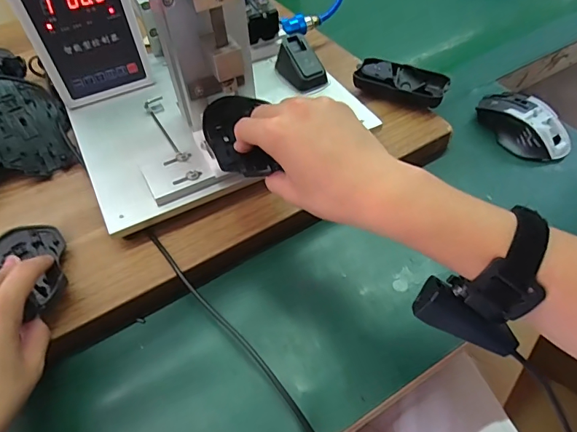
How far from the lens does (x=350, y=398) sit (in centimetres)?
34.1

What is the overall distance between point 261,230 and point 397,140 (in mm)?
193

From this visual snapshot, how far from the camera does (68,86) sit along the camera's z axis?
1.584ft

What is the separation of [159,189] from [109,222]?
5.4cm

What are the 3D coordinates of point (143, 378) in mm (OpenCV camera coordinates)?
(-121, 135, 353)

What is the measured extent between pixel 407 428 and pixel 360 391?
0.564 ft

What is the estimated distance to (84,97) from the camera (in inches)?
19.77

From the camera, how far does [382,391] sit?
0.342m

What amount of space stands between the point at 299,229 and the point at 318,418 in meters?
0.168

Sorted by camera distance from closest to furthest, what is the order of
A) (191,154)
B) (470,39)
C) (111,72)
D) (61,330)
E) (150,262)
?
(61,330) → (150,262) → (191,154) → (111,72) → (470,39)

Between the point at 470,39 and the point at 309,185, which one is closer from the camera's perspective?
the point at 309,185

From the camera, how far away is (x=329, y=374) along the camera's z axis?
0.351 meters

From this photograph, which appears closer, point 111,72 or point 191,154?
point 191,154

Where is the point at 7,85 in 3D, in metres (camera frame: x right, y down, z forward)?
(-0.308, -0.143, 0.466)

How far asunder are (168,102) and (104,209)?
0.166m

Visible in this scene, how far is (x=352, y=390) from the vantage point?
0.345 m

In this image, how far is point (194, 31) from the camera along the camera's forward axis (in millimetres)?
366

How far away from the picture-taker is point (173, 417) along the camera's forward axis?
0.334 metres

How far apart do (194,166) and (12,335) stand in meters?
0.206

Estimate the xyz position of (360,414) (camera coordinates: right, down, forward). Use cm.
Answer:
(5.7, 15.6, 33.4)

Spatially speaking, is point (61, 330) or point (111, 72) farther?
point (111, 72)

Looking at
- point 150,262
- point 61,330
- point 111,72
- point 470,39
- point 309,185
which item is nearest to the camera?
point 309,185

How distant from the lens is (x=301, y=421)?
12.69 inches
